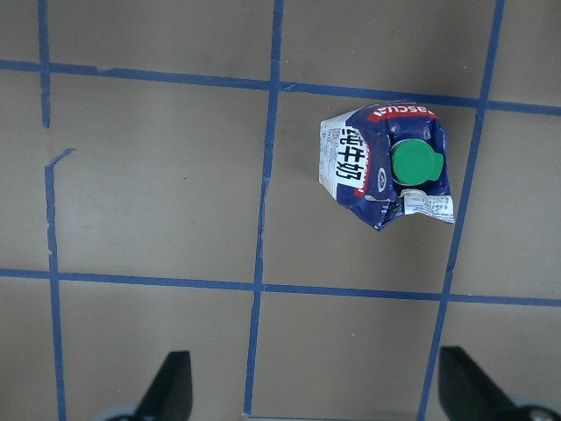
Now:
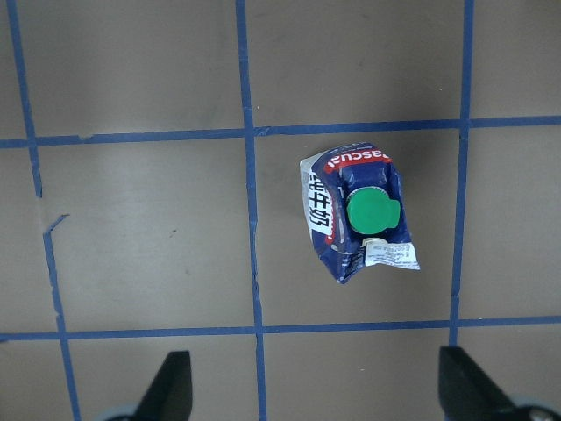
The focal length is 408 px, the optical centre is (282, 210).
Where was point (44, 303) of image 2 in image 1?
[37, 240]
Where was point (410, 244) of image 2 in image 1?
[449, 197]
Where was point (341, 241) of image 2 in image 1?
[380, 190]
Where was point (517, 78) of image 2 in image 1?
[536, 67]
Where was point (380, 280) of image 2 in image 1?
[383, 247]
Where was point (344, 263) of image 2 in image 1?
[384, 210]
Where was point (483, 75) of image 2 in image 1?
[506, 60]
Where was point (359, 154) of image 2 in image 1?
[405, 108]
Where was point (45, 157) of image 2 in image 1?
[57, 85]
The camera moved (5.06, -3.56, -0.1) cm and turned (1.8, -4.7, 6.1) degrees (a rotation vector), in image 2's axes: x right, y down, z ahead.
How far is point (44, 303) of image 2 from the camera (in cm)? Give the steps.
Same point in image 1: (37, 240)
Lens distortion: small
Without the rotation = (37, 240) rotated by (-1.8, 4.7, -6.1) degrees = (85, 274)
Disparity in x = 85 - 44 = 41 px
Pixels from centre = 85 - 282 = -197 px
Depth = (focal length × move right - pixels from centre × move ahead) / disparity = (408 × 5.06 - (-197) × (-0.1)) / 41 = (2064.48 - 19.7) / 41 = 2044.78 / 41 = 49.9 cm
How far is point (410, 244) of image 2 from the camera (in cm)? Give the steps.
Same point in image 1: (449, 197)
Lens distortion: small
Without the rotation = (449, 197) rotated by (-1.8, 4.7, -6.1) degrees = (487, 189)
Disparity in x = 487 - 410 = 77 px
Pixels from centre = 487 - 282 = 205 px
Depth = (focal length × move right - pixels from centre × move ahead) / disparity = (408 × 5.06 - 205 × (-0.1)) / 77 = (2064.48 - (-20.5)) / 77 = 2084.98 / 77 = 27.1 cm
